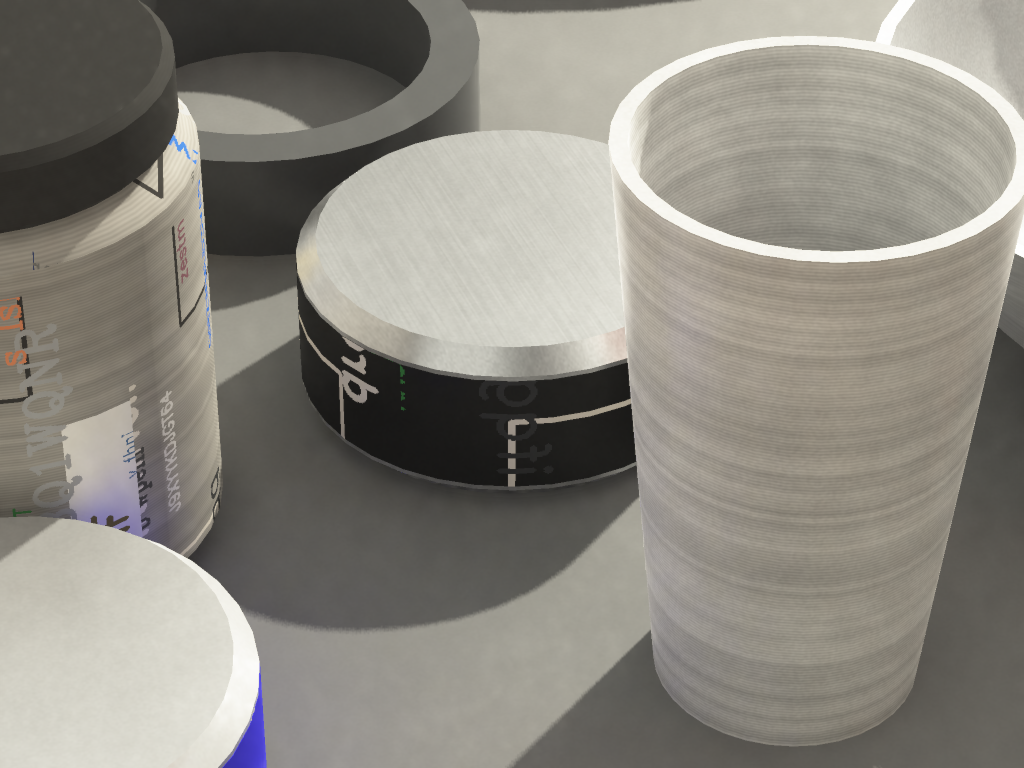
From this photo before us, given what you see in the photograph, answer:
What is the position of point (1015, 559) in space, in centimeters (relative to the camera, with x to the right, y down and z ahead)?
(9.5, 3.3, 57.9)

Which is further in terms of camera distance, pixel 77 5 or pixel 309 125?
pixel 309 125

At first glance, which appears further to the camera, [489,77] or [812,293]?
[489,77]

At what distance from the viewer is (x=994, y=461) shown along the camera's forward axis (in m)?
0.603

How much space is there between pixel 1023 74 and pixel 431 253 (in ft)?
0.485

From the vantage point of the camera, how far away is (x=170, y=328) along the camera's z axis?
0.539 meters

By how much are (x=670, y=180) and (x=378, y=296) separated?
89 millimetres

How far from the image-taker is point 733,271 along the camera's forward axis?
0.471 metres

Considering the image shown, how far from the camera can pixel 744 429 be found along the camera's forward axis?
1.612 ft

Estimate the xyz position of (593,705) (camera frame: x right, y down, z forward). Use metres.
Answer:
(0.015, 0.057, 0.547)

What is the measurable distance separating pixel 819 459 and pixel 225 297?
0.635ft

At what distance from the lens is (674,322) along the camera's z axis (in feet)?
1.597

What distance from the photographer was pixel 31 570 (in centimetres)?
52.2

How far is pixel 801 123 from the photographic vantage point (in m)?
0.525

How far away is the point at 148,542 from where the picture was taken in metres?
0.528

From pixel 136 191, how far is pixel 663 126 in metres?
0.091

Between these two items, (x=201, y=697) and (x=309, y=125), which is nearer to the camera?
(x=201, y=697)
